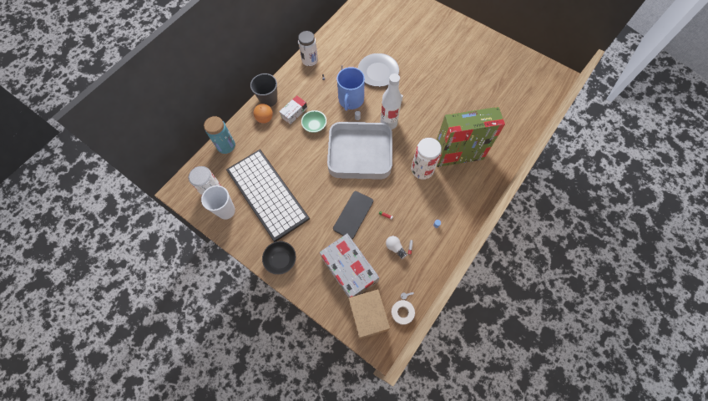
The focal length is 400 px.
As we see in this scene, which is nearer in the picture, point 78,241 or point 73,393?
point 73,393

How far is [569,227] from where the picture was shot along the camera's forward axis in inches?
80.77

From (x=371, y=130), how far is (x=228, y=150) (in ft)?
1.584

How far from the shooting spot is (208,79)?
1.381 m

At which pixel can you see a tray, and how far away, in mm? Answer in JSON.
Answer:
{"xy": [360, 150], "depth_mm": 1337}

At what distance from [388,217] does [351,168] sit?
0.209 m

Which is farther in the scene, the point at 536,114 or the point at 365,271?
the point at 536,114

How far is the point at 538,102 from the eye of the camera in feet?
4.618

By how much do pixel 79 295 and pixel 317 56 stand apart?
5.316ft

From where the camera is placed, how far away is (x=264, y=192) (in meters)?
1.267

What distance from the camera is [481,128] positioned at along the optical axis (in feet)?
3.693

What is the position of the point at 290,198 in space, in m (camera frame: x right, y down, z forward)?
(-0.198, -0.007, 1.259)

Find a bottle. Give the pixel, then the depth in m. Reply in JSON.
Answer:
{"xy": [391, 103], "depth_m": 1.237}

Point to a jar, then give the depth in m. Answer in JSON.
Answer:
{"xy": [426, 158], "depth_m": 1.171}

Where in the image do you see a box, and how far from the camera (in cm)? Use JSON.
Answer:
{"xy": [369, 314], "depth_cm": 106.3}

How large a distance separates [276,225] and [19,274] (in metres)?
1.634

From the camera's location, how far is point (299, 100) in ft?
4.511

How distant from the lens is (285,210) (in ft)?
4.092

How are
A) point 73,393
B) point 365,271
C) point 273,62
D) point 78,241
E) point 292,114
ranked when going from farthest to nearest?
point 78,241
point 73,393
point 273,62
point 292,114
point 365,271

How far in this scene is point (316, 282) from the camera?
1.175 m

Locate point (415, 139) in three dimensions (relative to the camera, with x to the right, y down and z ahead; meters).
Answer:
(0.207, -0.204, 1.354)
